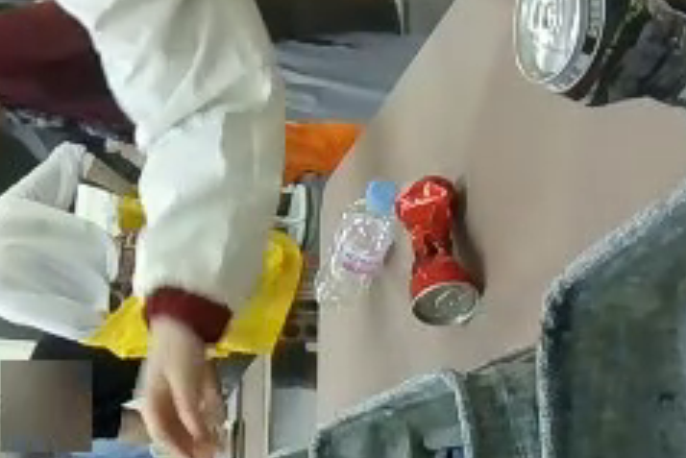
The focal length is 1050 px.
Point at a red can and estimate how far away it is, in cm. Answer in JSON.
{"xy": [442, 289], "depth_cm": 77.9}
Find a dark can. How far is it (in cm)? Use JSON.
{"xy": [609, 36], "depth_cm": 35.4}
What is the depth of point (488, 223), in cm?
76.7
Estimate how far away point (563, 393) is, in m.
0.449
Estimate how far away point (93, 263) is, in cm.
281.1
